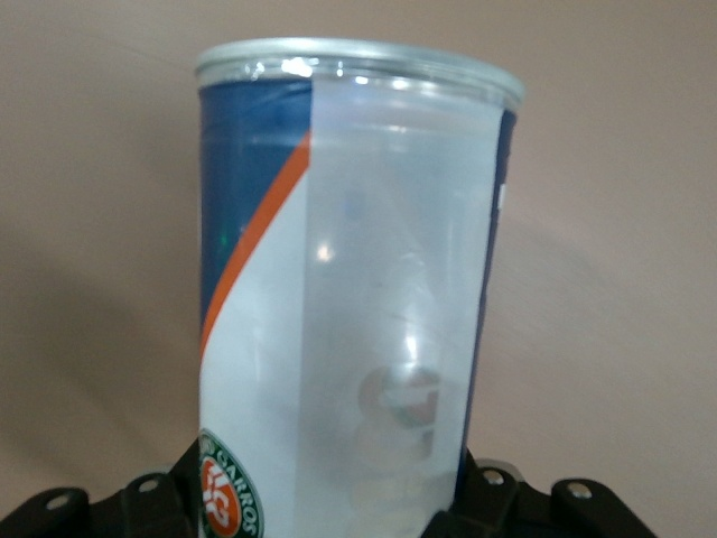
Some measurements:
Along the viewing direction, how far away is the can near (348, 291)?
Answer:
8.9 cm
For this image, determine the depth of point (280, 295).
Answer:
8.8 cm
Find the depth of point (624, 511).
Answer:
9.4 cm
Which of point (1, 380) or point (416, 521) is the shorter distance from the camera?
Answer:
point (416, 521)
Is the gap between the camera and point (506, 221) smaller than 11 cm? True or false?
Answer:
false
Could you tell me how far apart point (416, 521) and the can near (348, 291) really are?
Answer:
5.9 cm
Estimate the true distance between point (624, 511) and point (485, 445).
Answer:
14.1 cm
